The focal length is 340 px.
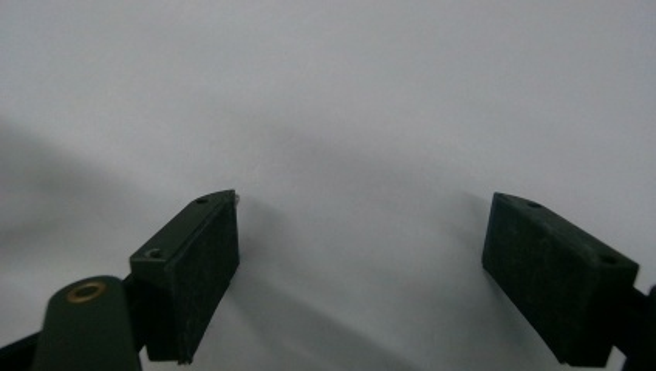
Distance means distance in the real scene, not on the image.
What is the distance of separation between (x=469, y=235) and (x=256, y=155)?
0.250 ft

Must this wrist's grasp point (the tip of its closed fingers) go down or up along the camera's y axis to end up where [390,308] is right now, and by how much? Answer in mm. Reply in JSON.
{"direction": "down", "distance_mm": 29}

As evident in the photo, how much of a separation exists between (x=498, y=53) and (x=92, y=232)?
16.9 centimetres

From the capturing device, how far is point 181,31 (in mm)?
147

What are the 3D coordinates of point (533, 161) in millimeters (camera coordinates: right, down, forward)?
(73, -9, 119)

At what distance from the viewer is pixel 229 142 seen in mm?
121

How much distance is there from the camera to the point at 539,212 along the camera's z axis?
7.6 centimetres

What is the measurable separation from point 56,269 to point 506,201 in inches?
5.06

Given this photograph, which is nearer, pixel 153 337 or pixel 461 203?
pixel 153 337

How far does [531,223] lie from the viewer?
73mm

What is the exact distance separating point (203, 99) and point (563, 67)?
149 millimetres

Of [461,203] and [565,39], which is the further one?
[565,39]

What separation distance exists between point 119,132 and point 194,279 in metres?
0.09

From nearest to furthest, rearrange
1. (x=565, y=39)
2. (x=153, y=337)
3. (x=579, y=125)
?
1. (x=153, y=337)
2. (x=579, y=125)
3. (x=565, y=39)

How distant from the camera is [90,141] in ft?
0.40

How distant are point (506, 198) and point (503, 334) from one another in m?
0.04

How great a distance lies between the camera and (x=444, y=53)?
0.14m

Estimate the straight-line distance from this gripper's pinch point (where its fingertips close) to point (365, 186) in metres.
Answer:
0.008

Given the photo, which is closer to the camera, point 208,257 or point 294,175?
point 208,257

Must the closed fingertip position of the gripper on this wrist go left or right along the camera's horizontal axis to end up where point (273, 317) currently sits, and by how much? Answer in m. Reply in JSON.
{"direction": "left", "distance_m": 0.024}

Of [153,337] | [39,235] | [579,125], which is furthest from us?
[579,125]

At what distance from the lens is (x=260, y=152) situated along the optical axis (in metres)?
0.12

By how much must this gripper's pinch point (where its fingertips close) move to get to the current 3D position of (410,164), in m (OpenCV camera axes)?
(0.020, -0.014, 0.006)

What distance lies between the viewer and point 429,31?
0.489ft

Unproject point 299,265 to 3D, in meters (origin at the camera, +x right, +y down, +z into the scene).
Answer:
(-0.009, 0.024, 0.102)

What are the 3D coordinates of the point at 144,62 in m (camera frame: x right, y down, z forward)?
(-0.076, -0.051, 0.138)

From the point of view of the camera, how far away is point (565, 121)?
128 millimetres
